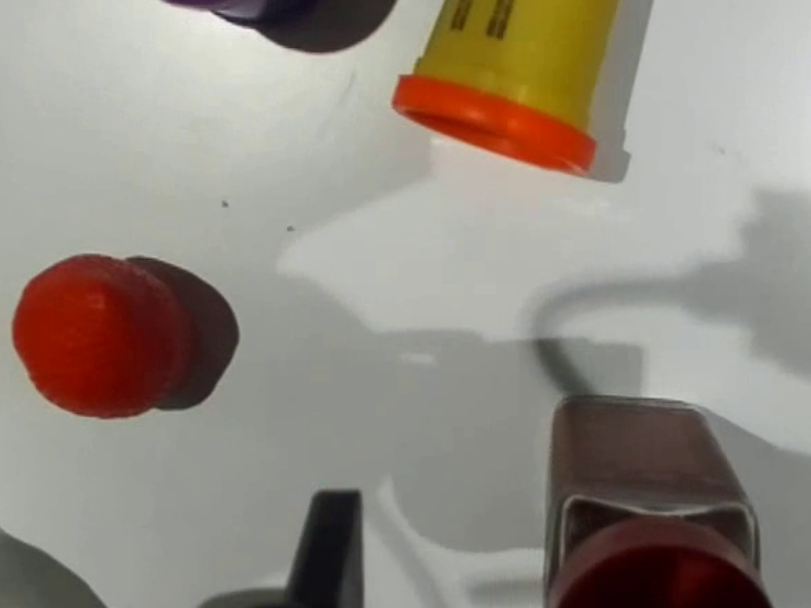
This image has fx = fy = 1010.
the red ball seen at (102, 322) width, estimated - 5 cm.
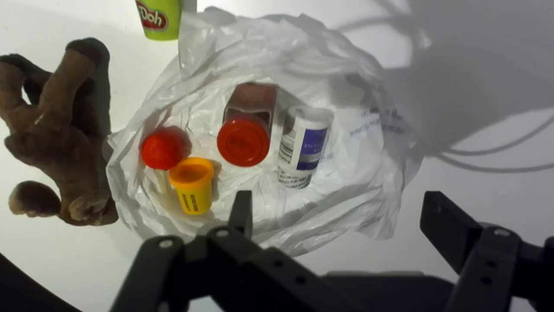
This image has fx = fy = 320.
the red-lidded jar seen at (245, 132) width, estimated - 4 cm.
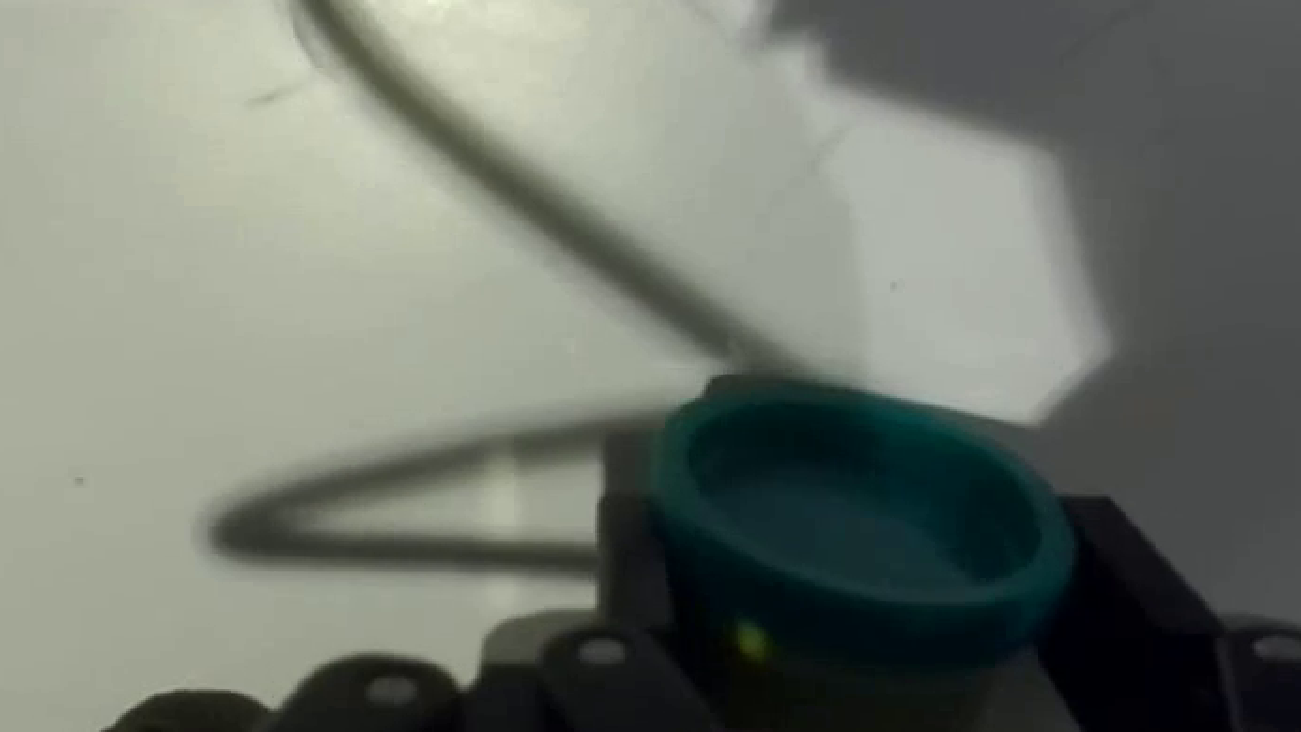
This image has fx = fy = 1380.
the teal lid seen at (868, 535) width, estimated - 5 cm.
